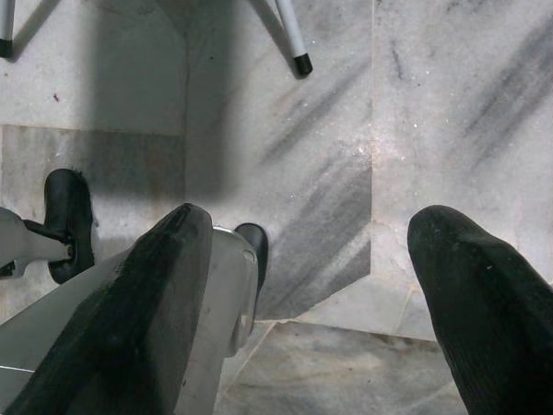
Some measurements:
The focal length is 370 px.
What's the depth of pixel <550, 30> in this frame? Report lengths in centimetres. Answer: ~62.9 cm
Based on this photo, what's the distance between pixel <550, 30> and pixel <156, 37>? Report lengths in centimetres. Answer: ~67.6 cm
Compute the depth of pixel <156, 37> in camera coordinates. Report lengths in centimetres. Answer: ~62.5 cm
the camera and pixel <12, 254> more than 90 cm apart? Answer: No
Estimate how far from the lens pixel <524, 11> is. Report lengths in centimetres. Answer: ~62.6 cm
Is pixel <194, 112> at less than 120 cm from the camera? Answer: Yes
